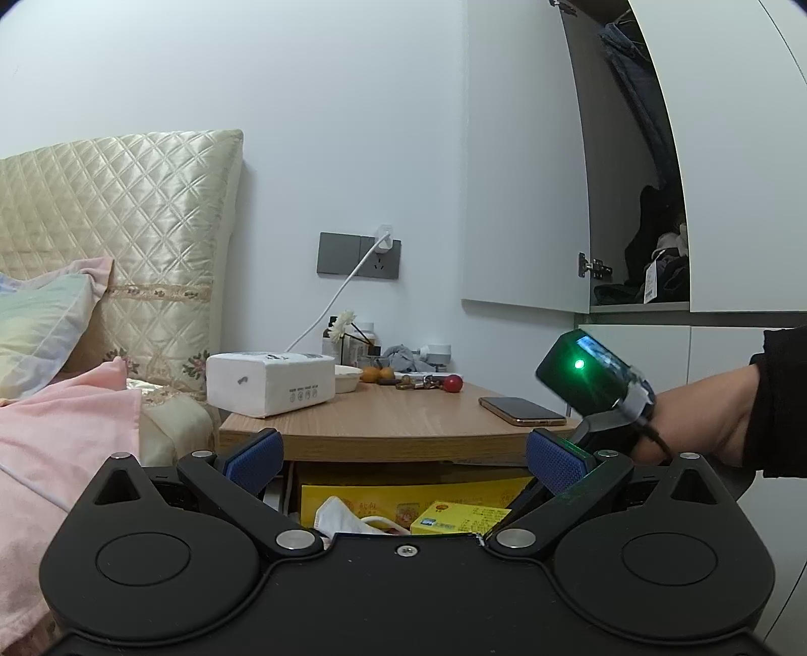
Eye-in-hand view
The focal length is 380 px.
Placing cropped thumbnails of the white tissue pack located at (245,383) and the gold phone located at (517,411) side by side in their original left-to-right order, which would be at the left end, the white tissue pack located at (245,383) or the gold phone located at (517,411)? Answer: the white tissue pack
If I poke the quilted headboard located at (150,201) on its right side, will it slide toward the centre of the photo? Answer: no
